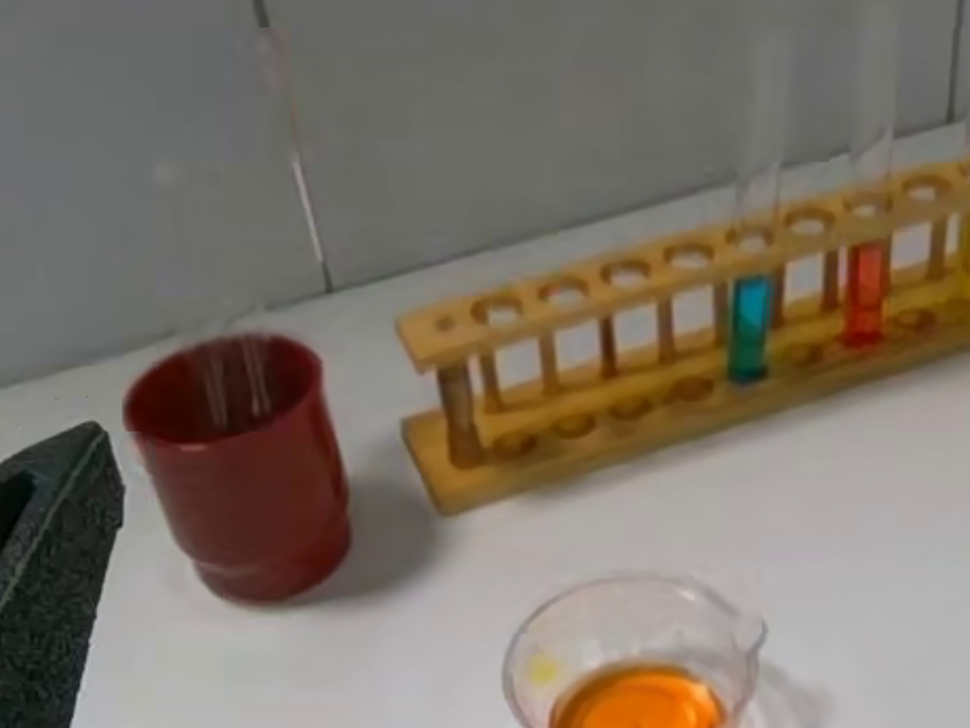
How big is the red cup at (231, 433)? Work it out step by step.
Real span ≈ 11.1 cm
Edge pixels: (211, 340), (268, 599)
Span in pixels = sqrt((268 - 211)^2 + (599 - 340)^2) = 265 px
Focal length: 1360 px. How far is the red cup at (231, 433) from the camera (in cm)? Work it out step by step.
Distance from the camera = focal length * real span / span in pixels = 1360 * 11.1 / 265 = 57.0 cm
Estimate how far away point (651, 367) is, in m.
0.634
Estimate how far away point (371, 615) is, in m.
0.555
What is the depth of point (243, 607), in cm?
56.9
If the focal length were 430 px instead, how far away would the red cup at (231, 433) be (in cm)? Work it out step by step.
Distance from the camera = focal length * real span / span in pixels = 430 * 11.1 / 265 = 18.0 cm
